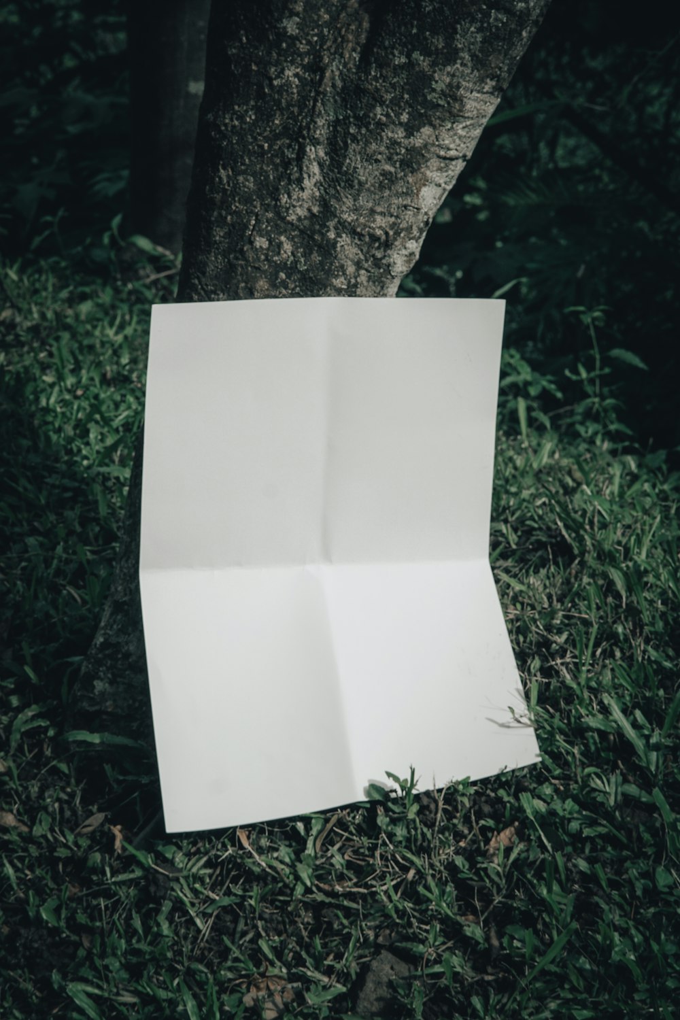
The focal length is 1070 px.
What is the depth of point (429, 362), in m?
1.146
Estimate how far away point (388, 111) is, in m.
1.073
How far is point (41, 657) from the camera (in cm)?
137.8
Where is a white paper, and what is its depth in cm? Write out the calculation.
Location: (324, 555)
Endpoints: (319, 808), (328, 298)
Span in the image = sqrt((328 - 319)^2 + (808 - 298)^2) = 510 px
Physical span ≈ 54.0 cm
Depth = focal length * physical span / span in the image = 1070 * 54.0 / 510 = 113.3 cm
